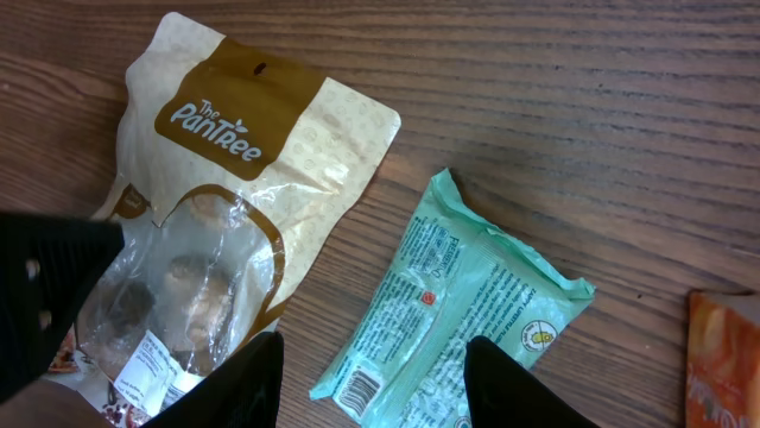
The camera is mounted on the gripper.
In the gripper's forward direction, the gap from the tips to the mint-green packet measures 54mm.
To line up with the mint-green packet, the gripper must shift right.
